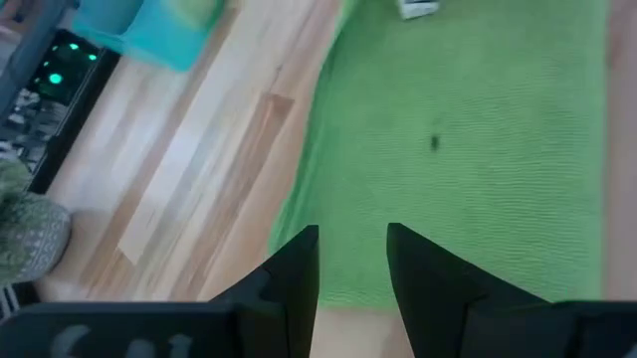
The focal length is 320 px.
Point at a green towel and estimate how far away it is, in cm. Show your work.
Position in the image: (454, 148)
Endpoints: (303, 153), (603, 153)
Apparent span = 603 − 303 = 300 px
Actual span ≈ 15.2 cm
Distance from the camera = focal length × actual span / apparent span = 320 × 15.2 / 300 = 16.2 cm
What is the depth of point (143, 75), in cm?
38.9
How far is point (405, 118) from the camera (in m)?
0.184
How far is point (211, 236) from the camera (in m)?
0.241
